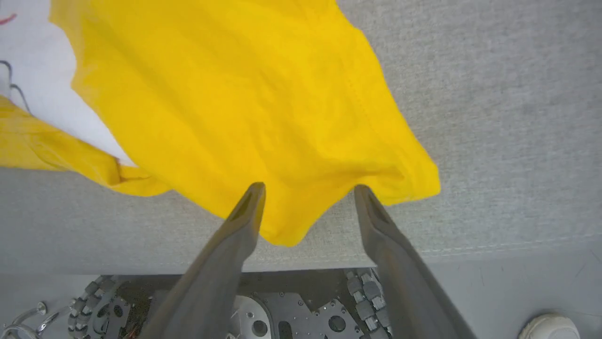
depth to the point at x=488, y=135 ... 11.1 centimetres
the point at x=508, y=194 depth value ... 11.3 centimetres
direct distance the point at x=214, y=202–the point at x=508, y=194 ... 15.3 centimetres
